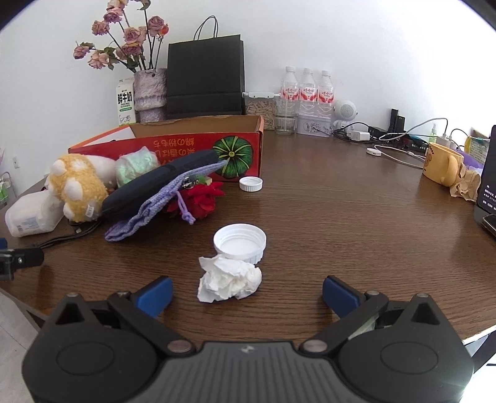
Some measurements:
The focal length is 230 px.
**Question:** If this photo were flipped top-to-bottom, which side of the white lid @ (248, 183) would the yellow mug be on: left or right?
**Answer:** Right.

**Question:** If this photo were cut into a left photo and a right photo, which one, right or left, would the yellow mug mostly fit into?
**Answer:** Right.

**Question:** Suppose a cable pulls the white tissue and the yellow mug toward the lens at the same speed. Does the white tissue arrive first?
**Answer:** Yes.

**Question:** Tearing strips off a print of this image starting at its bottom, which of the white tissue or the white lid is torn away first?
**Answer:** The white tissue.

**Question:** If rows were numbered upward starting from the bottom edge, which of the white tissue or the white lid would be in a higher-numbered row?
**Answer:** The white lid.

